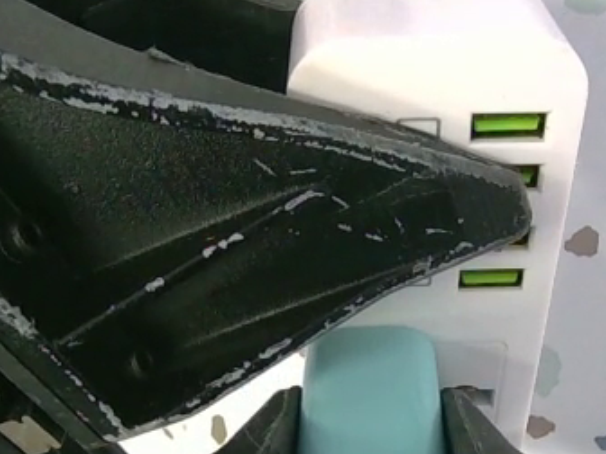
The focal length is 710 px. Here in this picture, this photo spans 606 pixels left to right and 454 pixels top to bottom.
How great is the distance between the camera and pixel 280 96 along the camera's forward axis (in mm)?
112

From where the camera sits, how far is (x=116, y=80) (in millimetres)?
99

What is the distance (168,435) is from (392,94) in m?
0.335

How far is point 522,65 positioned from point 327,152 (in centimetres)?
3.4

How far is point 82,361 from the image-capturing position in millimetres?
115

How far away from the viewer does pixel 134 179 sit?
0.358 feet

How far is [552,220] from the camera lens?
0.415ft

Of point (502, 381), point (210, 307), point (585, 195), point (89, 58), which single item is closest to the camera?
point (89, 58)

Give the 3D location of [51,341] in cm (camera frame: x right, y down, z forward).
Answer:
(-3.9, 1.8, 11.2)

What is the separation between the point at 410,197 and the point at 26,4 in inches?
2.38

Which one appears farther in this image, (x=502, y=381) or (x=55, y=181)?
(x=502, y=381)

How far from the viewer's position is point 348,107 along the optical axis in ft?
0.391

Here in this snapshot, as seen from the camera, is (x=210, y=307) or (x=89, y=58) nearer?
(x=89, y=58)

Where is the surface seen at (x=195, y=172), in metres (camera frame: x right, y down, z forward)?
(-0.016, -0.008, 0.109)

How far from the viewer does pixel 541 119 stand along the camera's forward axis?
0.117 meters

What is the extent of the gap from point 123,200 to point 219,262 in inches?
0.69

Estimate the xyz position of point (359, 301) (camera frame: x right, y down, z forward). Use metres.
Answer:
(0.010, 0.013, 0.123)

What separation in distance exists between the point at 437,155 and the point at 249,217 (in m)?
0.031

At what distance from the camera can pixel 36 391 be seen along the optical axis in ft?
0.385

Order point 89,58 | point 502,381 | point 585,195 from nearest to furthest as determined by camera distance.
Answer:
1. point 89,58
2. point 502,381
3. point 585,195

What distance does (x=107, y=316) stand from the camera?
11.8 cm

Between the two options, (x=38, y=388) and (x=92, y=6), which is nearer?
(x=38, y=388)

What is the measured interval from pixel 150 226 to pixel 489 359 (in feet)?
0.241
